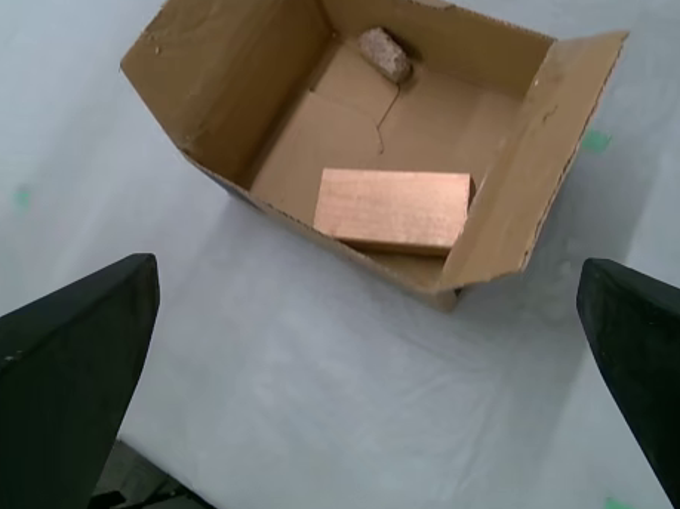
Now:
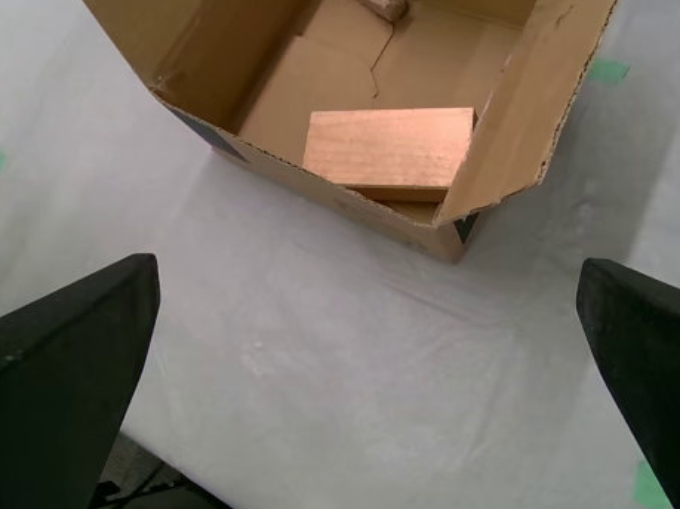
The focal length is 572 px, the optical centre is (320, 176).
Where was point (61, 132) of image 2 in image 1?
[85, 169]
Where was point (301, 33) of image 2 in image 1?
[313, 88]
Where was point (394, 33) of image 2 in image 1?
[399, 93]
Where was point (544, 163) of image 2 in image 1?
[527, 253]
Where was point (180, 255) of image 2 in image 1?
[195, 291]
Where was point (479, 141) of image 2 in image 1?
[474, 217]
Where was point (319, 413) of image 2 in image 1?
[324, 444]
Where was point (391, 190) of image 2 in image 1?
[395, 245]
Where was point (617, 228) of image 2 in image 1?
hidden
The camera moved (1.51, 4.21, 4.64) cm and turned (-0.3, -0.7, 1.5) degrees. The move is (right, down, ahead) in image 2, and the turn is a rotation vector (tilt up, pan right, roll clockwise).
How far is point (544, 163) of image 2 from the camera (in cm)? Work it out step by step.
In image 1: (527, 253)
Lens distortion: small
Corrected for the turn = (527, 253) rotated by (0.3, 0.7, -1.5) degrees = (537, 245)
Shift in y = 245 − 163 = 82 px
Pixels from centre = 245 − 176 = 69 px
Depth = (focal length × move down − pixels from centre × move ahead) ÷ shift = (572 × 4.21 − 69 × 4.64) ÷ 82 = (2408.12 − 320.16) ÷ 82 = 2087.96 ÷ 82 = 25.5 cm
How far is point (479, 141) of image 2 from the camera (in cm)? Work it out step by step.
In image 1: (474, 217)
Lens distortion: small
Corrected for the turn = (474, 217) rotated by (0.3, 0.7, -1.5) degrees = (482, 210)
Shift in y = 210 − 141 = 69 px
Pixels from centre = 210 − 176 = 34 px
Depth = (focal length × move down − pixels from centre × move ahead) ÷ shift = (572 × 4.21 − 34 × 4.64) ÷ 69 = (2408.12 − 157.76) ÷ 69 = 2250.36 ÷ 69 = 32.6 cm
